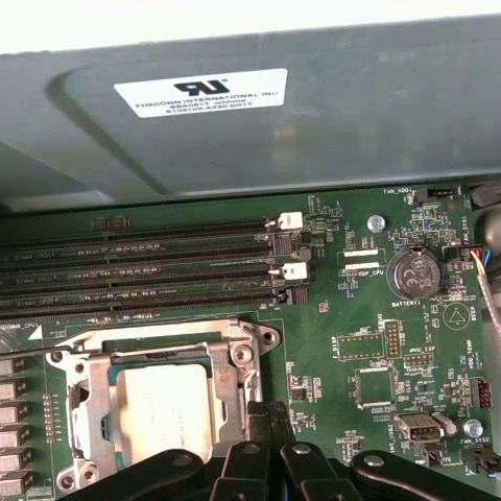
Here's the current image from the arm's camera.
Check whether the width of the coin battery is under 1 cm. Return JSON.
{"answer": false}
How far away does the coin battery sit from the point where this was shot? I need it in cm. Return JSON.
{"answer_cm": 17.8}
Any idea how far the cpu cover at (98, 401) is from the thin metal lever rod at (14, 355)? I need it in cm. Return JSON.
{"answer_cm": 4.1}
